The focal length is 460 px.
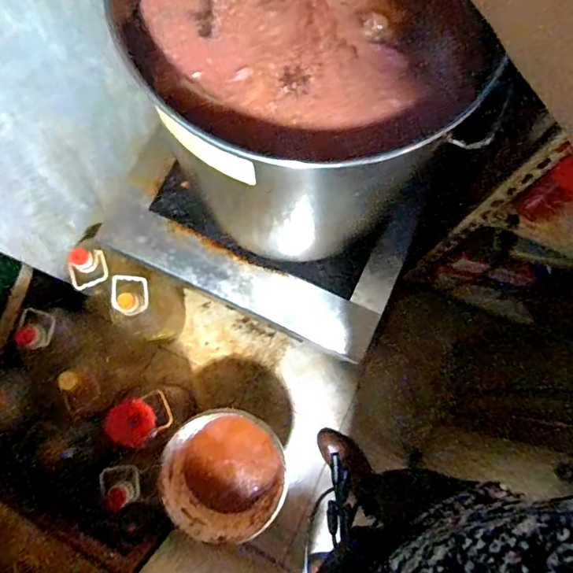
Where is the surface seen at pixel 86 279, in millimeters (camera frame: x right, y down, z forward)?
(-493, -18, 1129)

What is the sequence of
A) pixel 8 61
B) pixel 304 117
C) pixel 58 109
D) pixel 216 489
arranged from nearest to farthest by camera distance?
pixel 304 117
pixel 8 61
pixel 58 109
pixel 216 489

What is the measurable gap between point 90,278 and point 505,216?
3.074 ft

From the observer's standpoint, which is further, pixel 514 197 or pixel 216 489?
pixel 216 489

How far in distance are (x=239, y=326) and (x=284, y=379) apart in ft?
0.715

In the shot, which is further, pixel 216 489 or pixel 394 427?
pixel 394 427

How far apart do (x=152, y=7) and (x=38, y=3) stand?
369mm

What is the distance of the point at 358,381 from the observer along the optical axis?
1.416 meters

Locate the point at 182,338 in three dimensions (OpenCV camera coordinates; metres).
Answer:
(-0.315, 0.158, 1.384)

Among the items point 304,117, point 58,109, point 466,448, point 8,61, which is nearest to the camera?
point 304,117

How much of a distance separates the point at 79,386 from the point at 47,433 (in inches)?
4.85

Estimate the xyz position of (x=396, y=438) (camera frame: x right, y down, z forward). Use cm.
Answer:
(33.7, 46.5, 140.8)

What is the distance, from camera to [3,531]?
77.0 centimetres

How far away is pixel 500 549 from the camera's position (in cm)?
26.2

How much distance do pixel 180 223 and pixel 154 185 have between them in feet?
0.349

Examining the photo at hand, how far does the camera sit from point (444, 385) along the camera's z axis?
1.381m

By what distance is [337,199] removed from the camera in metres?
0.989

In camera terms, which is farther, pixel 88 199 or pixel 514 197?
pixel 88 199

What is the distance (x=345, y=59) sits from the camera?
653 millimetres

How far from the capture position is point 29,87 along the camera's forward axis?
36.33 inches

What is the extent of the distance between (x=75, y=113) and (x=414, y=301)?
1.028m

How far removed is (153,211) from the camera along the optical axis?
3.400ft

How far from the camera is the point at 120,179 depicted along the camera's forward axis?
131.3 centimetres
